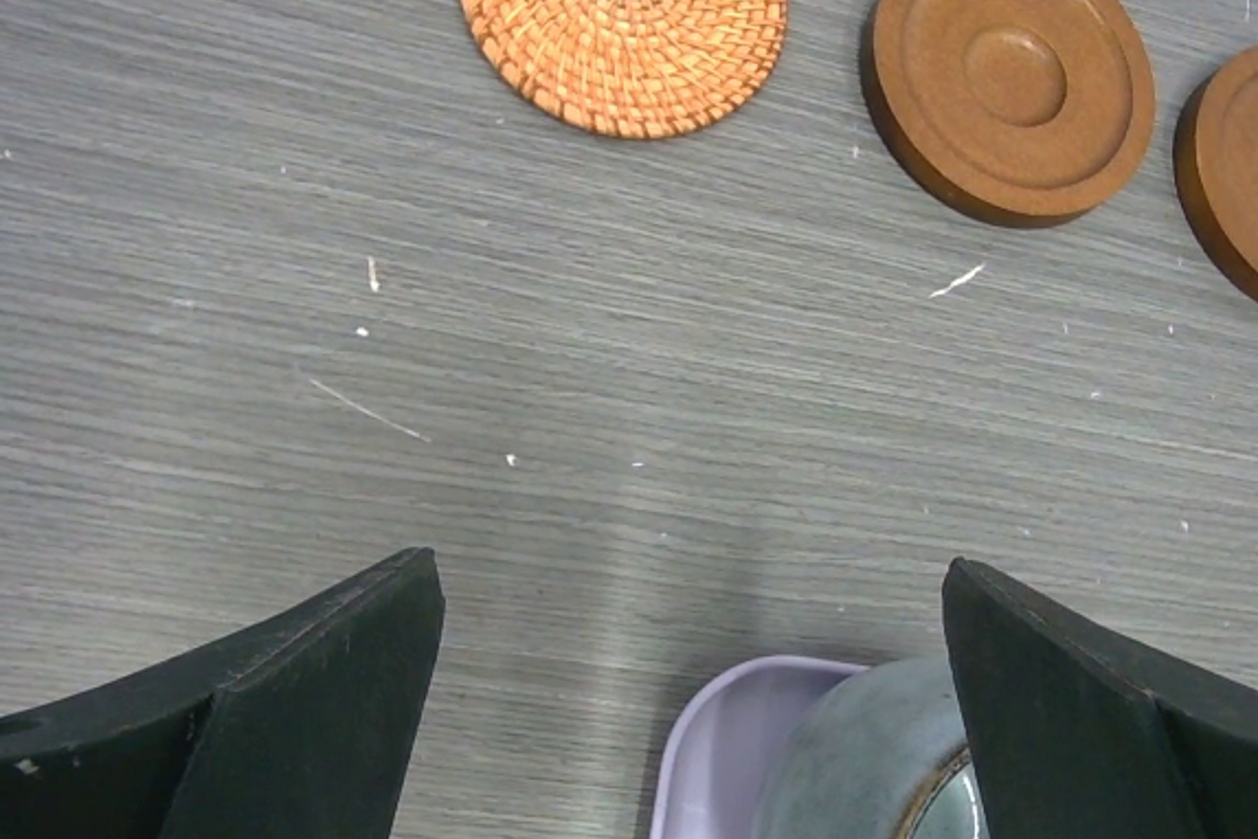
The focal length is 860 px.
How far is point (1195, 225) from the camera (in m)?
0.312
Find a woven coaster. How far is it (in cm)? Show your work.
Position in the image: (637, 42)
Opposite edges: (479, 41), (780, 41)
Size in the image = 780 - 479 = 301 px
Actual size ~ 9.8 cm
Distance = focal length * actual size / size in the image = 860 * 9.8 / 301 = 28.0 cm
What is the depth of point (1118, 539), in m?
0.285
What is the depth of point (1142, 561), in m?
0.285
